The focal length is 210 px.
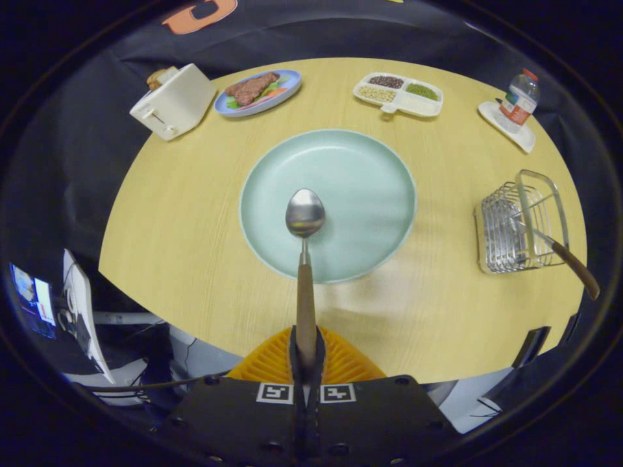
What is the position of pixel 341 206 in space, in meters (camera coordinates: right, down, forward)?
(0.033, -0.035, 0.232)

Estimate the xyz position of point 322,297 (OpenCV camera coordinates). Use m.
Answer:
(0.012, 0.076, 0.209)

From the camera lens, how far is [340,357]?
0.307ft

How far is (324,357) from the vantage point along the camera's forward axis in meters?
0.09

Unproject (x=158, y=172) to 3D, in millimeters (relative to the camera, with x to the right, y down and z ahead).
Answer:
(-342, -157, 352)

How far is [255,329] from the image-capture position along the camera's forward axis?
8.28 inches

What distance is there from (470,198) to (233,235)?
310 millimetres

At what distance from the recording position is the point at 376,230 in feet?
0.70

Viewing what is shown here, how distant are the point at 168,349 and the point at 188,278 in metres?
1.30

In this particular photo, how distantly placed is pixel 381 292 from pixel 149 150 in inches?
26.52

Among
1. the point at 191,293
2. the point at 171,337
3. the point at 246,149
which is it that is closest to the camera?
the point at 191,293

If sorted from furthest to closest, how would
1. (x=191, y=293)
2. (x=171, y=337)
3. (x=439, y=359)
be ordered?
(x=171, y=337) → (x=191, y=293) → (x=439, y=359)

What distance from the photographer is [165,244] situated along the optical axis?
278mm

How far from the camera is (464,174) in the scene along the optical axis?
0.711 ft

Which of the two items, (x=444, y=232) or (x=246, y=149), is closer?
(x=444, y=232)

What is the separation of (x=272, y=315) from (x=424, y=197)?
0.23 m

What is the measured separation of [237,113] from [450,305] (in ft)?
1.55

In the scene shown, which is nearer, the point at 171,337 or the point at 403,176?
the point at 403,176

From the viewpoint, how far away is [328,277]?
0.20 metres

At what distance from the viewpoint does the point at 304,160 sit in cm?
25.8

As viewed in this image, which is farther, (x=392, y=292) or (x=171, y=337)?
(x=171, y=337)

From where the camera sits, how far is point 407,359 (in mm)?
166

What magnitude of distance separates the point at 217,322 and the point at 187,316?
0.06 metres
